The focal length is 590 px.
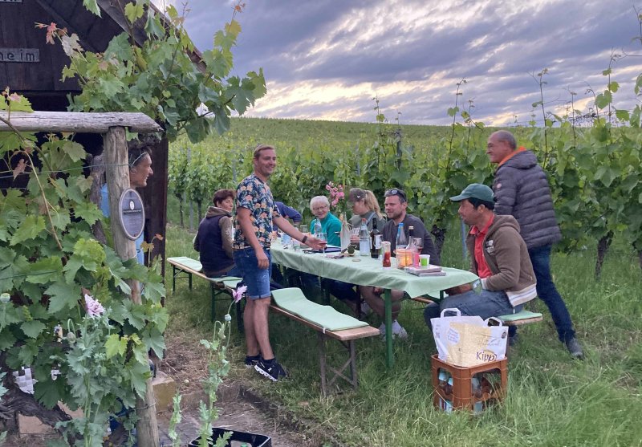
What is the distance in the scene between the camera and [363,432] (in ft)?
11.7

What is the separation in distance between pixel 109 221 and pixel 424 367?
2.60 metres

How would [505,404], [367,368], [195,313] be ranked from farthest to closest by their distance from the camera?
[195,313], [367,368], [505,404]

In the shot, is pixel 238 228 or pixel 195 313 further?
pixel 195 313

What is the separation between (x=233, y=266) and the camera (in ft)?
20.9

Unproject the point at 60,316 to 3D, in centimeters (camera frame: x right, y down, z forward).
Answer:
(-118, 42, 268)

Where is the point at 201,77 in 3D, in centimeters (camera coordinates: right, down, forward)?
(-82, -100, 405)

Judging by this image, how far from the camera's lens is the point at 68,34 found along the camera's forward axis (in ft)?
16.3

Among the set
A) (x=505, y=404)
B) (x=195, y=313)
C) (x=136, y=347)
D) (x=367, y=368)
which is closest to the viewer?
(x=136, y=347)

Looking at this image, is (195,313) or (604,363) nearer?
(604,363)

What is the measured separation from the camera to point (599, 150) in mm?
6891

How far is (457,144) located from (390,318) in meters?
3.92

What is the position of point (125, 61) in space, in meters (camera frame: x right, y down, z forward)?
(-1.36, -1.13, 4.12)

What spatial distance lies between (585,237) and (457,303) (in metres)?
4.11

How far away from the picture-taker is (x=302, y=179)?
10.4 meters

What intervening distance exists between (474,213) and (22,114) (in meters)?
3.03

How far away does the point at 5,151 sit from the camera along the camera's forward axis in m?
2.84

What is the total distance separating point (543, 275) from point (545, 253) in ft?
0.68

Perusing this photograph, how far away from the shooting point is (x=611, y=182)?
6.78 meters

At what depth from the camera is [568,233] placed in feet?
24.2

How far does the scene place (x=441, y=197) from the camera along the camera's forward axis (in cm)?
764

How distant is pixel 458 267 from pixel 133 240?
6.08 metres

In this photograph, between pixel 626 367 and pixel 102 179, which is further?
pixel 626 367
